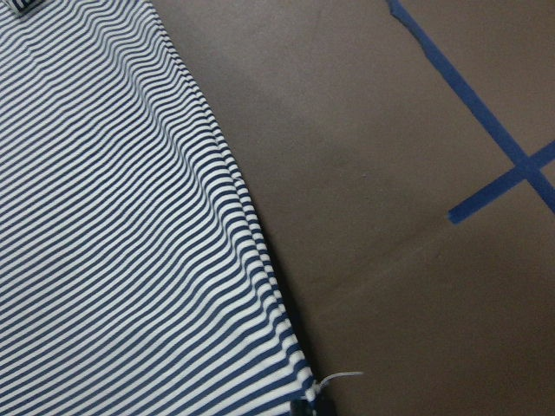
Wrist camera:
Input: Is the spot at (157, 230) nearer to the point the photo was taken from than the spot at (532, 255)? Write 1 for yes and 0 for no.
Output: 0
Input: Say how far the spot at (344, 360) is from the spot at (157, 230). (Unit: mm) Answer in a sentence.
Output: My estimate is 164 millimeters.
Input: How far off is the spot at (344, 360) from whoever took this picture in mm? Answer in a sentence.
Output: That's 267 millimeters.
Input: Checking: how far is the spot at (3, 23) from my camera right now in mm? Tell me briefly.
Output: Looks like 370 millimeters.
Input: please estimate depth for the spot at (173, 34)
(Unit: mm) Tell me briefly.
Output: 334 millimeters, roughly.
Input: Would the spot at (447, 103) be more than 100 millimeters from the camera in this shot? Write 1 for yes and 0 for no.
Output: 1
